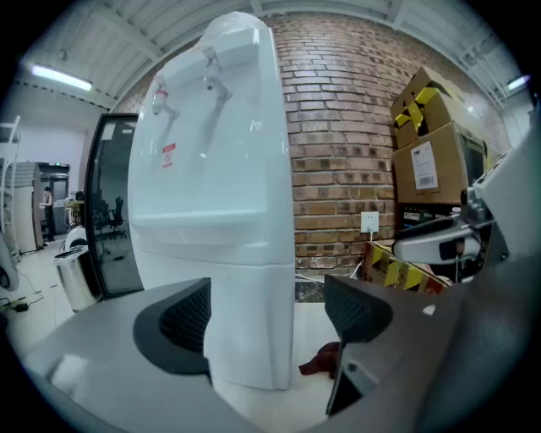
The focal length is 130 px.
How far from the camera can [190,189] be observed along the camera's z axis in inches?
6.56

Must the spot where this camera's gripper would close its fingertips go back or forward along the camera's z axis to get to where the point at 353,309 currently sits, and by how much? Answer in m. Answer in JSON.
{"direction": "back", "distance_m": 0.060}

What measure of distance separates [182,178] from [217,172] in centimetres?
6.6

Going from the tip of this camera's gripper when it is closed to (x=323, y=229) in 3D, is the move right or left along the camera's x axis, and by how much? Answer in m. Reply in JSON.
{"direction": "right", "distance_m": 0.215}

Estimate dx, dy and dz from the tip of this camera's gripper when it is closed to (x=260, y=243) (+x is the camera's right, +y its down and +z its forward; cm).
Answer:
(-1.8, -2.4, 2.0)

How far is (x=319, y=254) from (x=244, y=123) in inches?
20.93

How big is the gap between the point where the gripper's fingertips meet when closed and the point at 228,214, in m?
0.080

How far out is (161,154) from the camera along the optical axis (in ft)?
0.572

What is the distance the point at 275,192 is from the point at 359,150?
0.563 m

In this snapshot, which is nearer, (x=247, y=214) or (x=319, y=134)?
(x=247, y=214)

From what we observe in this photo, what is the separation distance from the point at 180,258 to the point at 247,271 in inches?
3.85

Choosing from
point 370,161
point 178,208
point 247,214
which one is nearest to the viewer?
point 247,214

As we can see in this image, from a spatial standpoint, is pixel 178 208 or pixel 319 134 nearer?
pixel 178 208

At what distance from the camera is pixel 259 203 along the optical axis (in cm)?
14.1

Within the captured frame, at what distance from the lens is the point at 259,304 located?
0.139 metres

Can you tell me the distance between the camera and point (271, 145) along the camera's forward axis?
0.410ft

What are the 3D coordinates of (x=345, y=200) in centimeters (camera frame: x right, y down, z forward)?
(31.1, -6.1, 48.2)

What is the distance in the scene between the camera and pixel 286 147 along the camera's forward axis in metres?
0.124

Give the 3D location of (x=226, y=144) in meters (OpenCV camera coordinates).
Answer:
(-0.059, -0.097, 0.155)

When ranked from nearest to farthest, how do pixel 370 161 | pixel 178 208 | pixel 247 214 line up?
pixel 247 214, pixel 178 208, pixel 370 161

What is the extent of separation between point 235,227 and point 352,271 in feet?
1.951

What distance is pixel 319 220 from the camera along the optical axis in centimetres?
51.0

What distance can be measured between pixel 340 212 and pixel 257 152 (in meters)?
0.466

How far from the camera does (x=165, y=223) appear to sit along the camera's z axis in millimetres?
151

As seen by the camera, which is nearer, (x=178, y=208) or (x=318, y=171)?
(x=178, y=208)

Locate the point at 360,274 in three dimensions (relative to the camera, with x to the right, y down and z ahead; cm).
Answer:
(40.2, 26.2, 46.8)

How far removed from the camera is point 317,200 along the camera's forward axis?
50.6 cm
